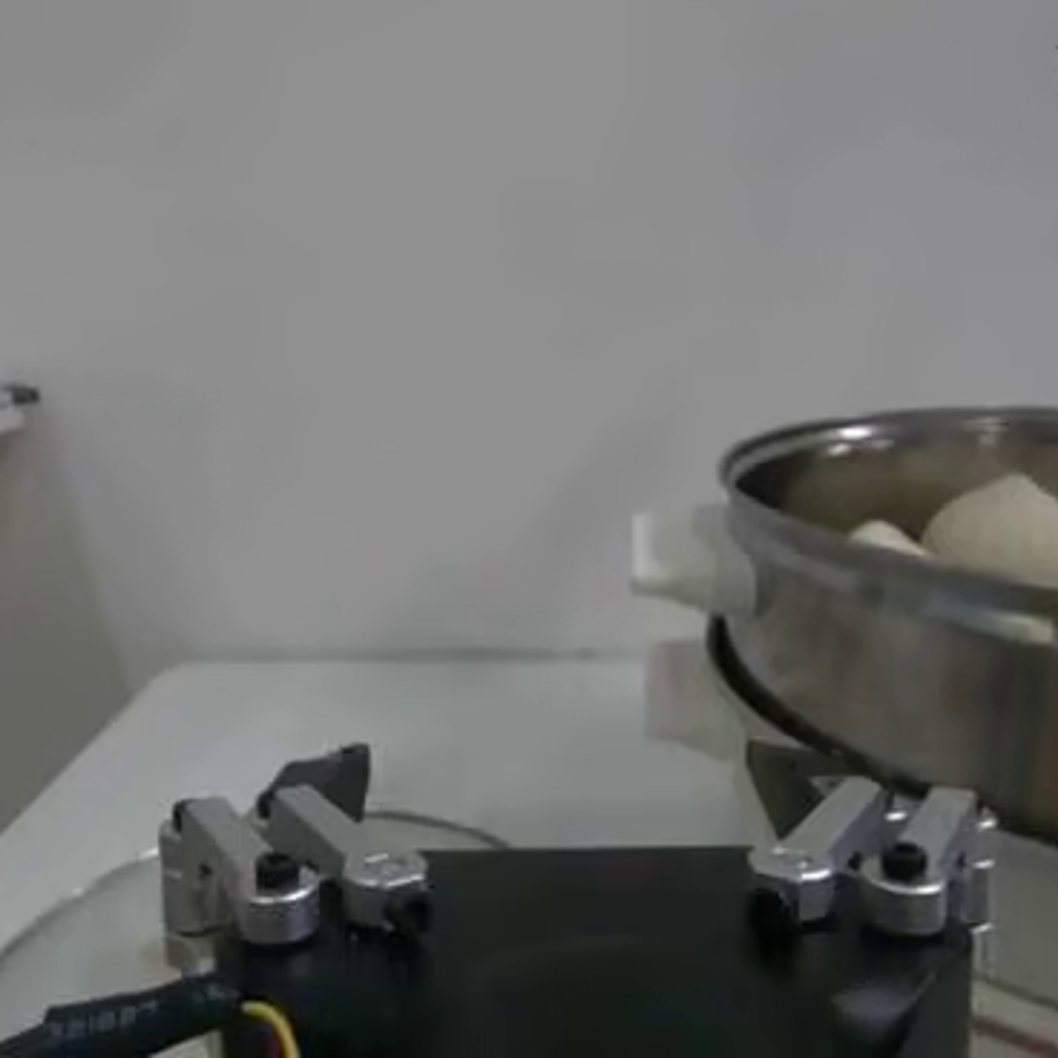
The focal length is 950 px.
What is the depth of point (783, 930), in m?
0.149
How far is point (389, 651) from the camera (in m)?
0.744
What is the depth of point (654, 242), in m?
0.647
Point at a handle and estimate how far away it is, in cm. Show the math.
Position in the image: (691, 567)
Endpoints: (633, 559), (748, 559)
Size in pixels = 748 - 633 = 115 px
Actual size ≈ 4.2 cm
Depth = focal length * actual size / size in pixels = 950 * 4.2 / 115 = 34.7 cm
